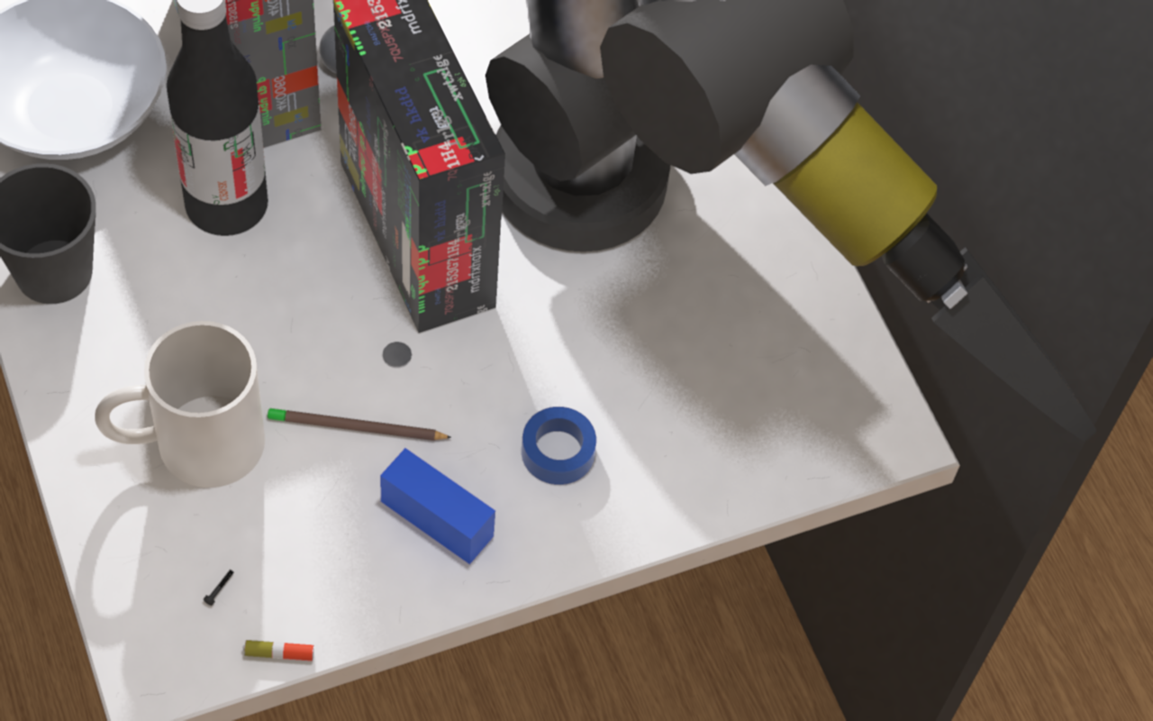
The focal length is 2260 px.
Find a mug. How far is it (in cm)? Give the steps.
Position in the image: (197, 384)
Endpoints: (144, 368), (264, 437)
Size in pixels = sqrt((264 - 144)^2 + (437 - 368)^2) = 138 px
Real size: about 9.5 cm
Distance = focal length * real size / size in pixels = 2260 * 9.5 / 138 = 155.6 cm
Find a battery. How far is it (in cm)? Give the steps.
Position in the image: (278, 650)
Endpoints: (243, 647), (313, 653)
Size in pixels = sqrt((313 - 243)^2 + (653 - 647)^2) = 70 px
Real size: about 4.5 cm
Distance = focal length * real size / size in pixels = 2260 * 4.5 / 70 = 145.3 cm
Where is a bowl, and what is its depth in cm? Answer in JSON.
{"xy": [75, 76], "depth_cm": 166.8}
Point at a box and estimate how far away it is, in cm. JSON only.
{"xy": [419, 157], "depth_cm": 142.7}
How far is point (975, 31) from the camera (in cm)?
155.7
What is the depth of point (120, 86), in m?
1.664
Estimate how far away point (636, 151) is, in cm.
162.7
